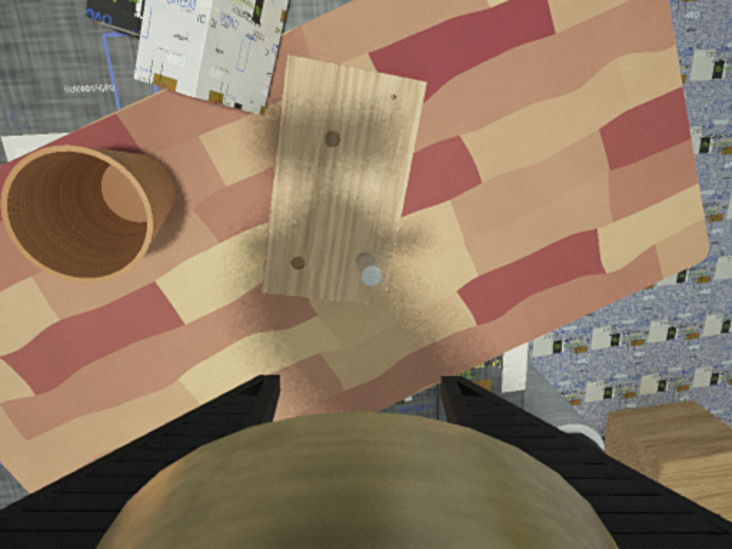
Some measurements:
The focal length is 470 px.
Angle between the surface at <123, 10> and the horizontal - 0°
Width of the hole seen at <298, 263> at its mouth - 0.01 m
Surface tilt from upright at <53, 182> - 7°
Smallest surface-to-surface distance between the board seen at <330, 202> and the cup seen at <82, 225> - 0.07 m
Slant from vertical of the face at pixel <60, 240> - 7°
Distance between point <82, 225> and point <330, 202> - 0.18 m
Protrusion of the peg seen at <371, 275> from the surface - 0.04 m
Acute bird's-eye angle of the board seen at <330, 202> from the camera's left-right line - 80°
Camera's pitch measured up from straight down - 20°
